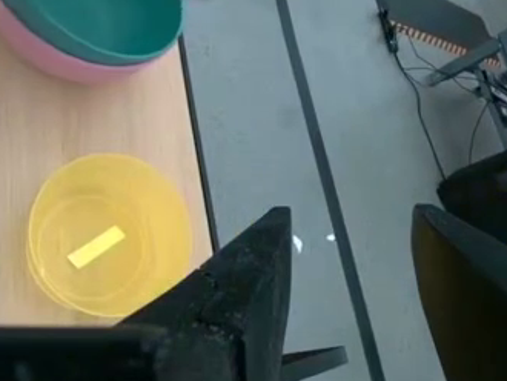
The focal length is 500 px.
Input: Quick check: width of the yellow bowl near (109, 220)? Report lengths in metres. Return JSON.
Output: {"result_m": 0.115}
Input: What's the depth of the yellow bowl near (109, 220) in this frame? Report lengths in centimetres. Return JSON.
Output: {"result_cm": 39.3}
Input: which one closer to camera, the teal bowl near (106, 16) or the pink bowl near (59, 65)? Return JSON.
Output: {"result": "pink bowl"}
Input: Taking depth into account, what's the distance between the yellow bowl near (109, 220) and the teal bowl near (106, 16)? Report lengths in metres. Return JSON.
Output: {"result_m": 0.180}
